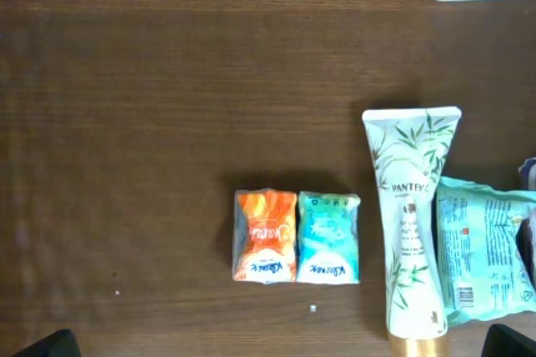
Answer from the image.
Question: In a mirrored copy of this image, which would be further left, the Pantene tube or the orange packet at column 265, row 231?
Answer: The Pantene tube.

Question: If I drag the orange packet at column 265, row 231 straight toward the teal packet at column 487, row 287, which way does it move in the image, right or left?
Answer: Right.

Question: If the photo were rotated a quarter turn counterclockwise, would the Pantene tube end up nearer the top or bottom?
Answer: Top.

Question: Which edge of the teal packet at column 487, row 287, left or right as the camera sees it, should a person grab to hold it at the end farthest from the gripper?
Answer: Right.

